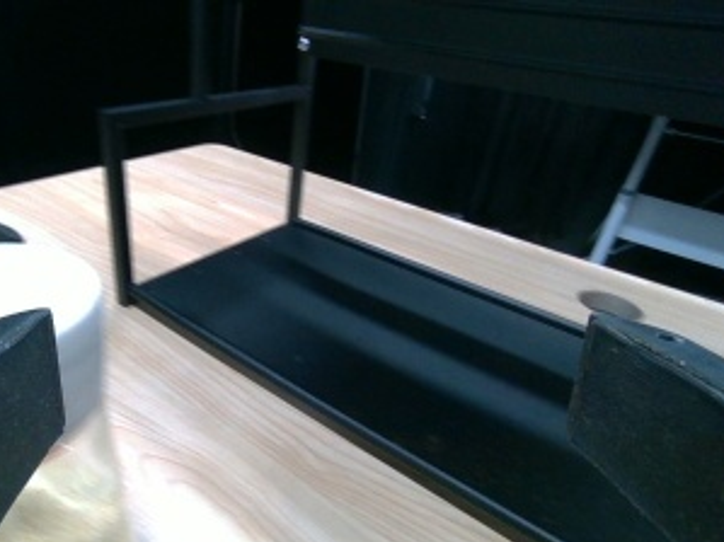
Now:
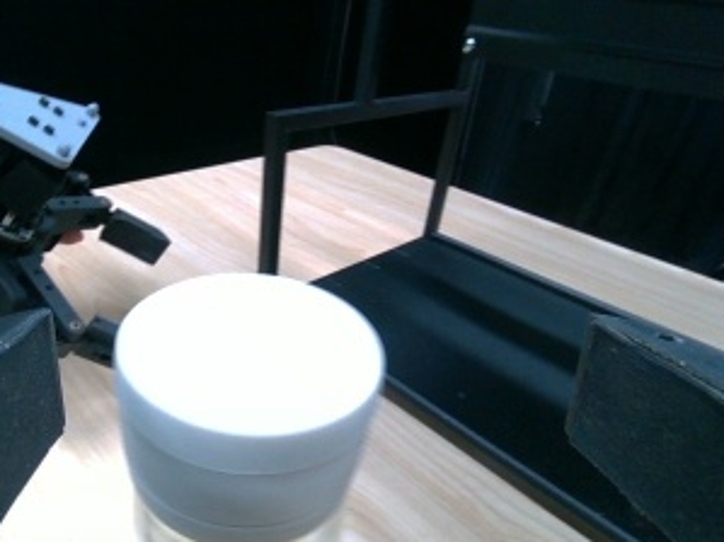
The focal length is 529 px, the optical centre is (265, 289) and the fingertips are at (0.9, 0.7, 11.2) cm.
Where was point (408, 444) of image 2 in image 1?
[245, 405]
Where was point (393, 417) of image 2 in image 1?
[233, 382]
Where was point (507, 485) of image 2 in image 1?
[332, 433]
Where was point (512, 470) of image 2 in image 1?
[339, 422]
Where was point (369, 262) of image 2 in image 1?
[232, 249]
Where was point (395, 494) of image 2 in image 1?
[228, 449]
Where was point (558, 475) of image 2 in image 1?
[383, 425]
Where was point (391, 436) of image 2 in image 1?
[230, 400]
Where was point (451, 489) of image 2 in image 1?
[278, 439]
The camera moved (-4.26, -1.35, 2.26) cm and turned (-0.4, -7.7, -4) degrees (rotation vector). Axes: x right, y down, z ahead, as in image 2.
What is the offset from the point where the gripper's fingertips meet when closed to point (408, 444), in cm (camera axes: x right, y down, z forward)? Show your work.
Same point in image 1: (245, 405)
Lens distortion: small
Without the rotation = (245, 405) rotated by (0.4, 7.7, 4) degrees = (308, 402)
Disparity in x = 308 - 408 = -100 px
Pixels from centre = 308 - 265 = 43 px
Depth = (focal length * move right - pixels from centre * move ahead) / disparity = (529 * (-4.26) - 43 * 2.26) / (-100) = (-2253.54 - 97.18) / (-100) = -2350.72 / (-100) = 23.5 cm
Right of the camera = (x - centre x) * depth / focal length = (408 - 265) * 23.5 / 529 = 6.4 cm
Down from the camera = (y - centre y) * depth / focal length = (444 - 289) * 23.5 / 529 = 6.9 cm
From the fingertips = (right, down, depth) - fingertips = (6.4, 6.9, 23.5) - (0.9, 0.7, 11.2) = (5.5, 6.2, 12.3) cm
Between the fingers? no
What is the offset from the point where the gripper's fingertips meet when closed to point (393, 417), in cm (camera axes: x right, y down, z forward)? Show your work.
Same point in image 1: (233, 382)
Lens distortion: small
Without the rotation = (233, 382) rotated by (0.4, 7.7, 4) degrees = (298, 378)
Disparity in x = 298 - 393 = -95 px
Pixels from centre = 298 - 265 = 33 px
Depth = (focal length * move right - pixels from centre * move ahead) / disparity = (529 * (-4.26) - 33 * 2.26) / (-95) = (-2253.54 - 74.58) / (-95) = -2328.12 / (-95) = 24.5 cm
Right of the camera = (x - centre x) * depth / focal length = (393 - 265) * 24.5 / 529 = 5.9 cm
Down from the camera = (y - centre y) * depth / focal length = (417 - 289) * 24.5 / 529 = 5.9 cm
From the fingertips = (right, down, depth) - fingertips = (5.9, 5.9, 24.5) - (0.9, 0.7, 11.2) = (5.0, 5.2, 13.3) cm
Between the fingers? no
